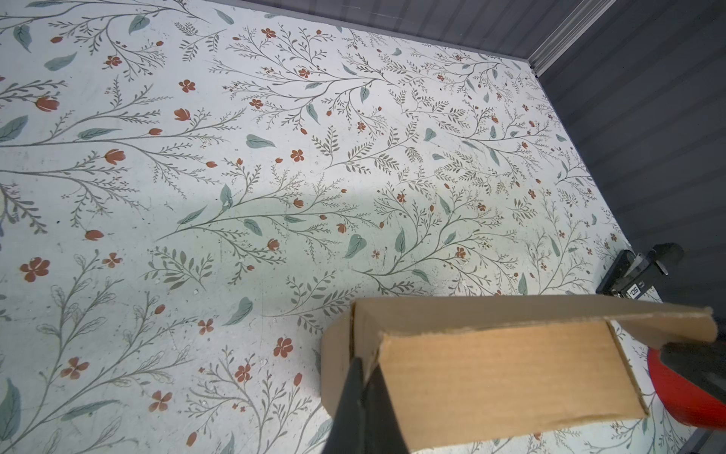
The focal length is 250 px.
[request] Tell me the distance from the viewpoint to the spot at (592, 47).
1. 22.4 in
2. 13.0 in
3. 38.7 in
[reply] 1. 22.4 in
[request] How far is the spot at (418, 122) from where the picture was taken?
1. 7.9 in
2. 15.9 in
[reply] 2. 15.9 in
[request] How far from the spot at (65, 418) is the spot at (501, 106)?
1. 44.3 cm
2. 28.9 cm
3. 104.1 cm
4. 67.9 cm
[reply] 4. 67.9 cm
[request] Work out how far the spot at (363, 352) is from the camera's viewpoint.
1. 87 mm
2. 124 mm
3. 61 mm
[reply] 1. 87 mm
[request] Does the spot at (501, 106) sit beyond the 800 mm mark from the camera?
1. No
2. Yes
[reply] 1. No
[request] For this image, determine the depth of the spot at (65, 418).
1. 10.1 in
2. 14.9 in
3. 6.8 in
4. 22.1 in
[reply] 3. 6.8 in
